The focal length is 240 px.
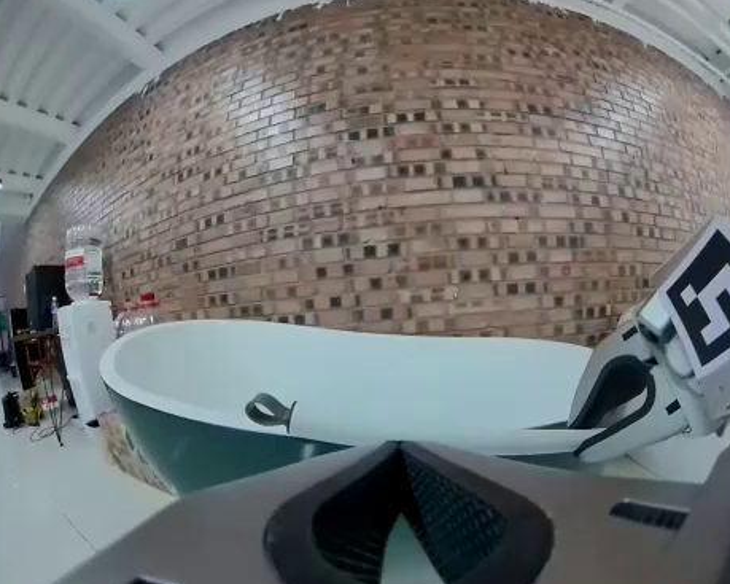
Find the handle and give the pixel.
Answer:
(288, 416)

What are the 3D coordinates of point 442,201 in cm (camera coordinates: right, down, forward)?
(29.4, -35.7, 87.8)

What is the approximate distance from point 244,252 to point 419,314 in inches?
31.64

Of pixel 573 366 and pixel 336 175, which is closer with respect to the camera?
pixel 573 366

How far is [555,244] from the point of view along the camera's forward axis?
2.623 ft

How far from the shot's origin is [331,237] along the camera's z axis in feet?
3.15

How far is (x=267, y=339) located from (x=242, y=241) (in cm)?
46.7

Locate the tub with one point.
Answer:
[355, 369]

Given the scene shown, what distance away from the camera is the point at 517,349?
701 mm

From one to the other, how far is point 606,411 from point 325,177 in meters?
1.07

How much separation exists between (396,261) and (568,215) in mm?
759

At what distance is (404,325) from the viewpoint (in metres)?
0.92

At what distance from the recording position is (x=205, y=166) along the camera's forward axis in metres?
1.07

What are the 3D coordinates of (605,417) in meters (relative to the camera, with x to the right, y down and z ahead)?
(0.219, 0.112, 0.138)

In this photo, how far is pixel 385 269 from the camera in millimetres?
925

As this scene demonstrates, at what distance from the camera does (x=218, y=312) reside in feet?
3.51

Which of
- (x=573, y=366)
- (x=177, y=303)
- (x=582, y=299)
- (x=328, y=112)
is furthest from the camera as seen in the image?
(x=177, y=303)

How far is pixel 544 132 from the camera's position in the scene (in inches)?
30.97
